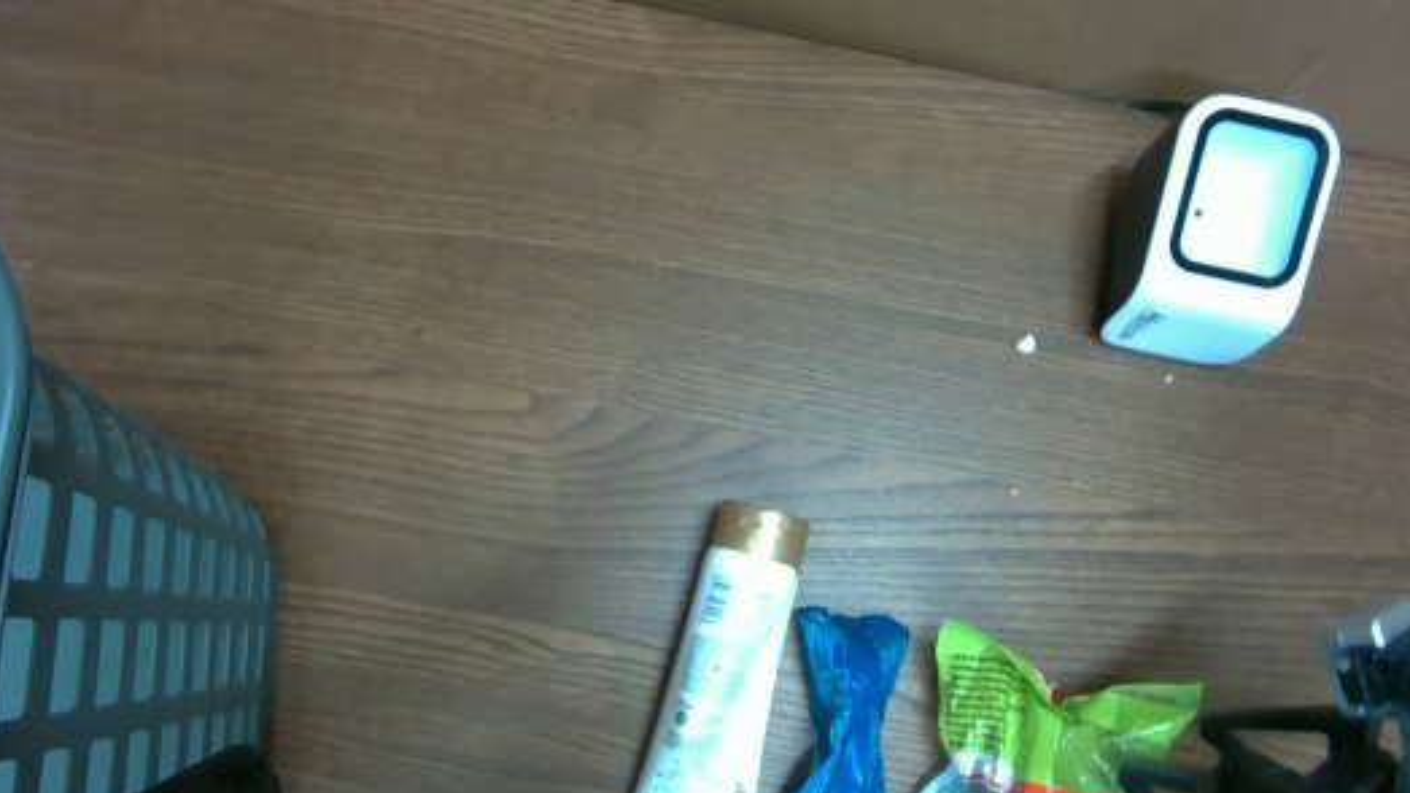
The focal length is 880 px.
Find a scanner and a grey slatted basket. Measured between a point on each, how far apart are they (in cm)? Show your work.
Scanner: at (1222, 227), depth ≈ 46.2 cm
Grey slatted basket: at (22, 621), depth ≈ 22.6 cm
Offset in the image plane ≈ 47.9 cm
Depth offset = 46.2 − 22.6 = 23.6 cm
Total distance = √(offset in the image plane² + depth offset²) = √(47.9² + 23.6²) = 53.4 cm
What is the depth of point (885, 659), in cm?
45.1
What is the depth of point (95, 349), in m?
0.472
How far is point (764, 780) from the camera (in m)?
0.462
